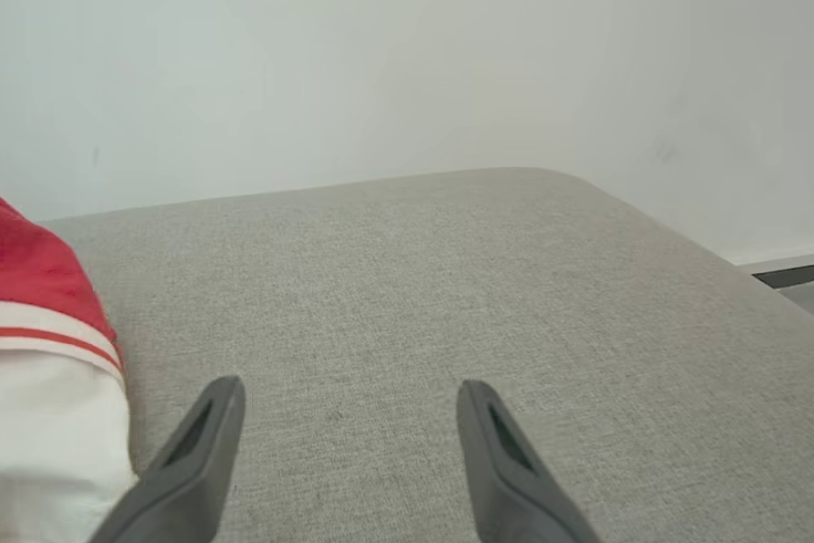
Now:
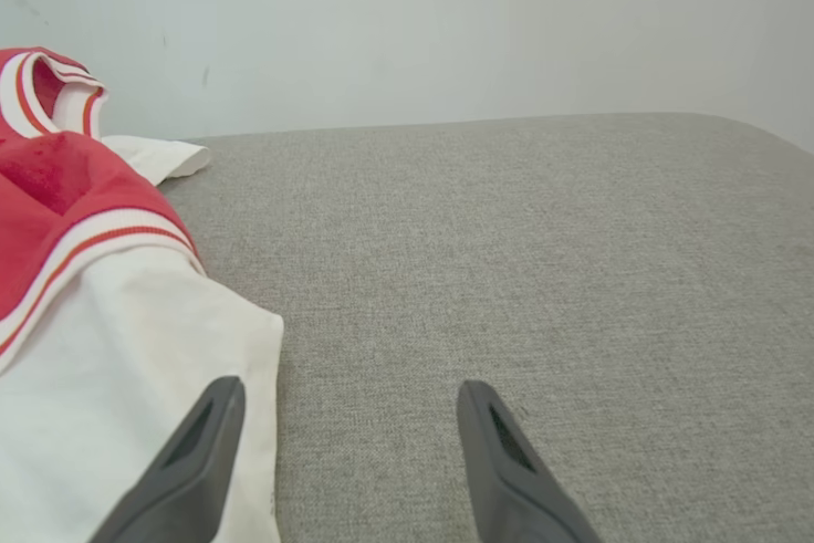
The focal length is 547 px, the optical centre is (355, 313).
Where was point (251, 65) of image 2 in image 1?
[141, 144]
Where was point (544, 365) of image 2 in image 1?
[358, 379]
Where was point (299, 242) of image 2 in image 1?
[169, 301]
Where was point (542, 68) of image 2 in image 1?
[402, 133]
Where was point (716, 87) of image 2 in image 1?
[551, 141]
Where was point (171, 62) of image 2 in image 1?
[65, 145]
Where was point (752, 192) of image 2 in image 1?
[543, 232]
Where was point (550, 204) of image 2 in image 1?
[381, 253]
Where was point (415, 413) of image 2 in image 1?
[254, 425]
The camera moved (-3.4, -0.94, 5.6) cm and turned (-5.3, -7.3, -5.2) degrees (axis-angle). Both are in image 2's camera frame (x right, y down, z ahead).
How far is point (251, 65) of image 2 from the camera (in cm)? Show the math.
Same point in image 1: (141, 144)
Lens distortion: small
Without the rotation = (141, 144) rotated by (5.3, 7.3, 5.2) degrees = (230, 79)
Disparity in x = 230 - 251 = -21 px
Pixels from centre = 230 - 355 = -125 px
Depth = (focal length * move right - pixels from centre * move ahead) / disparity = (547 * (-3.4) - (-125) * 5.6) / (-21) = (-1859.8 - (-700)) / (-21) = -1159.8 / (-21) = 55.2 cm
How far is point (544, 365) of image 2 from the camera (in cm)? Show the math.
Same point in image 1: (358, 379)
Lens distortion: small
Without the rotation = (358, 379) rotated by (5.3, 7.3, 5.2) degrees = (424, 332)
Disparity in x = 424 - 544 = -120 px
Pixels from centre = 424 - 355 = 69 px
Depth = (focal length * move right - pixels from centre * move ahead) / disparity = (547 * (-3.4) - 69 * 5.6) / (-120) = (-1859.8 - 386.4) / (-120) = -2246.2 / (-120) = 18.7 cm
